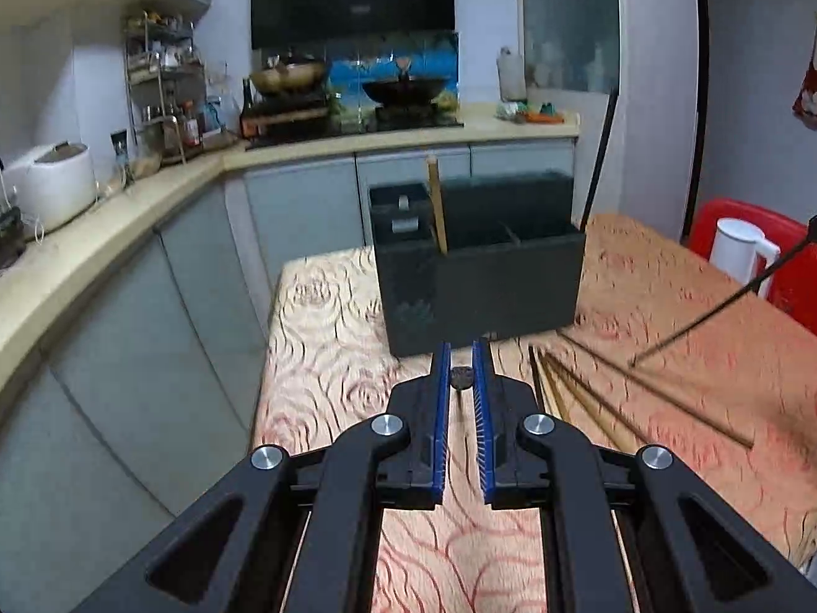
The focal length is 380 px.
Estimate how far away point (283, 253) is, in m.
1.183
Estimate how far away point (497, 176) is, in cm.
38.1
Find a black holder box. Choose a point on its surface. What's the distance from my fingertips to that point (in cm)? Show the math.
Where the fingertips would meet: at (455, 357), depth ≈ 13.1 cm
Black holder box: at (506, 279), depth ≈ 36.4 cm
Ahead = object depth - fingertip depth = 36.4 - 13.1 = 23.3 cm
Right of the fingertips ≈ 4.9 cm
Down from the fingertips ≈ -1.5 cm
Total distance = √(ahead² + right² + down²) = √(23.3² + 4.9² + (-1.5)²) = 23.9 cm
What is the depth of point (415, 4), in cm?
130.0
